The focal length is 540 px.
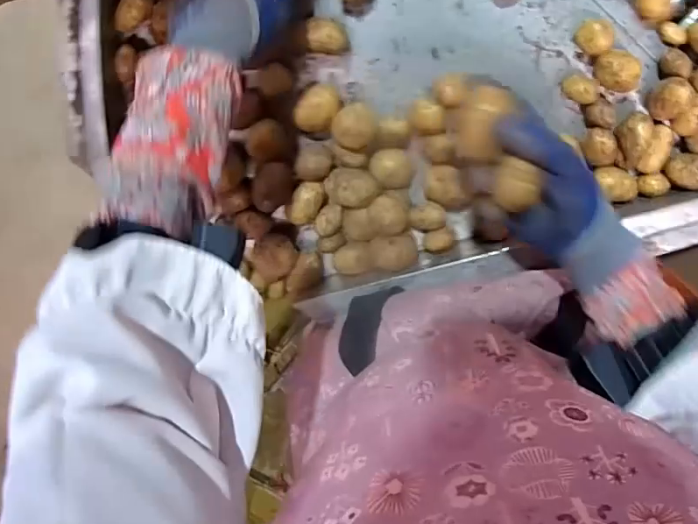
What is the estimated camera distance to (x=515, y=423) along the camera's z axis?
0.783ft

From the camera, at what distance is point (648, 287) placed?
0.353 meters

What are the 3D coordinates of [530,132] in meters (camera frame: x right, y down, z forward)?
(0.125, -0.091, 0.352)

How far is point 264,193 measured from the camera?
0.525 m

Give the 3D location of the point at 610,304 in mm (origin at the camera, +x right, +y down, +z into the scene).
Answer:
(191, 32, 361)

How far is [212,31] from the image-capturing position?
1.141 ft

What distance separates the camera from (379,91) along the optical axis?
0.509 metres

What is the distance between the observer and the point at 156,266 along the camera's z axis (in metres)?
0.292

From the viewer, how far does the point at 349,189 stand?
510 millimetres

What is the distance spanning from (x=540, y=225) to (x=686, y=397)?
0.555 ft

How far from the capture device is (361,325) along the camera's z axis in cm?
44.2

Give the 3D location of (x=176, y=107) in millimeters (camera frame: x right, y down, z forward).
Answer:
(-111, -94, 316)

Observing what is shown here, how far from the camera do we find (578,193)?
358 millimetres
